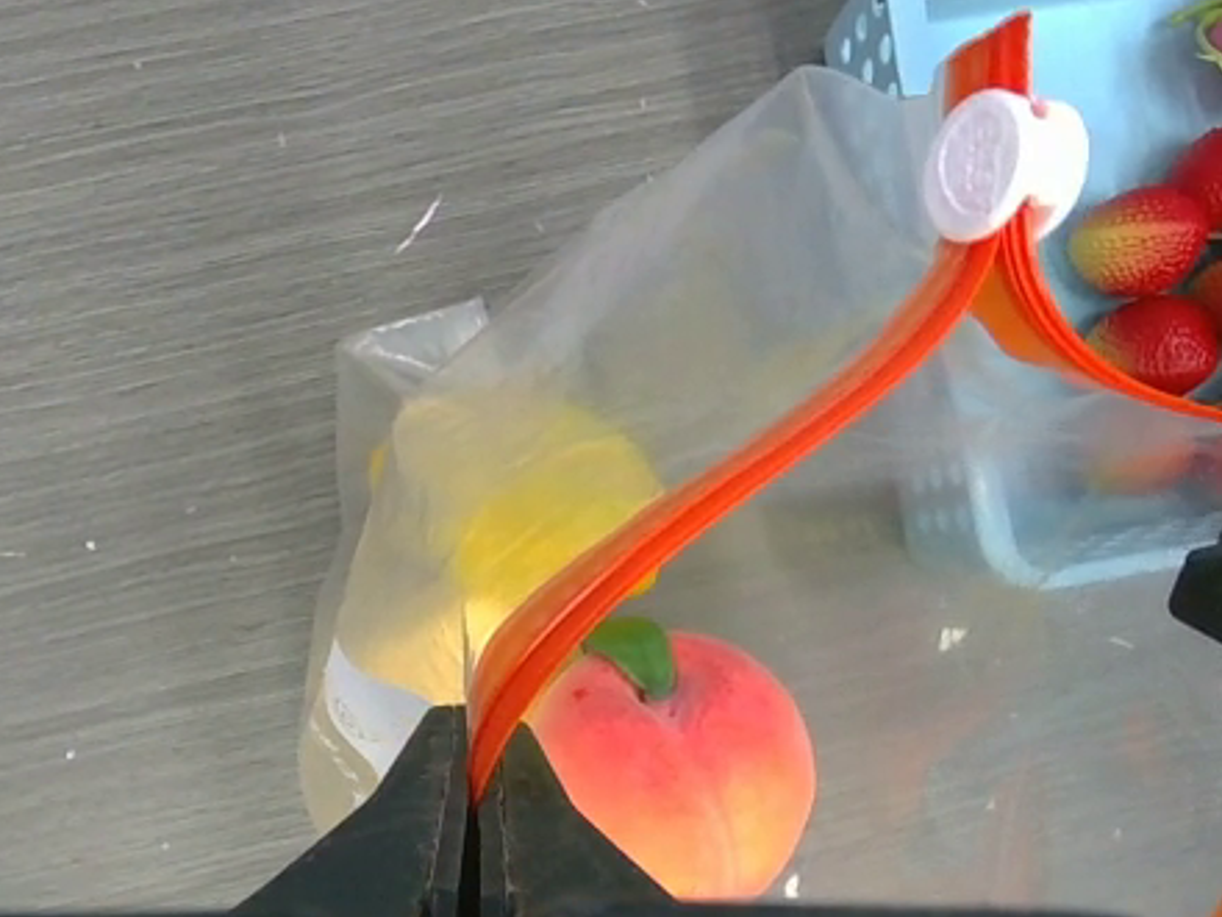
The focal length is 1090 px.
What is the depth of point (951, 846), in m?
0.40
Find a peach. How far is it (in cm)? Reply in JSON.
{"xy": [679, 746], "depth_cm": 26.4}
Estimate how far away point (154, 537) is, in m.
0.38
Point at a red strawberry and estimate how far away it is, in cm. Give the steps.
Position in the image: (1140, 243)
Edge pixels: (1138, 190), (1138, 293)
Apparent span = 293 - 190 = 103 px
Actual span ≈ 3.3 cm
Distance from the camera = focal length * actual span / apparent span = 1090 * 3.3 / 103 = 34.9 cm
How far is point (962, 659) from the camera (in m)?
0.40
